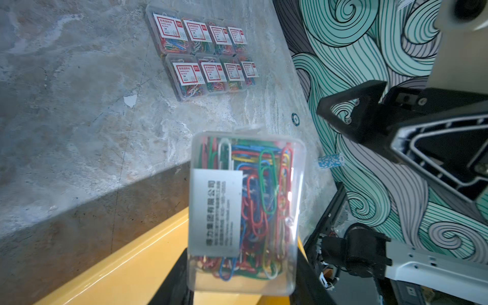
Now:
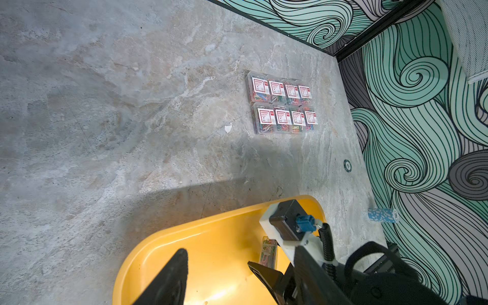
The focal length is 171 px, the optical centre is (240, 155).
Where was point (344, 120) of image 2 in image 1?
[286, 69]
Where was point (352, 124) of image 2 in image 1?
[295, 73]
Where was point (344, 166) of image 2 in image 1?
[292, 121]
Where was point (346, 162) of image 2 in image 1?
[294, 115]
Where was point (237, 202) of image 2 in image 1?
[169, 202]
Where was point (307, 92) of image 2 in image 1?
[240, 35]
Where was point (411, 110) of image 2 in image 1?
[347, 48]
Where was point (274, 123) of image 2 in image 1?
[202, 83]
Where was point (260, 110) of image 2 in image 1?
[177, 65]
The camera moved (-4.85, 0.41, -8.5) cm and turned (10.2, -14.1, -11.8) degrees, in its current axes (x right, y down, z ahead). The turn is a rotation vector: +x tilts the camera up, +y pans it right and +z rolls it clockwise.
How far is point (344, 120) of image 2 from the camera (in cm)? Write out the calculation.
Match in image 1: (286, 69)
Lens distortion: small, but non-square pixels can throw off triangulation
Estimated depth ≈ 61.4 cm
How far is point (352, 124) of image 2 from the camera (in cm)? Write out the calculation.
Match in image 1: (295, 73)
Lens distortion: small, but non-square pixels can throw off triangulation
Estimated depth ≈ 63.5 cm
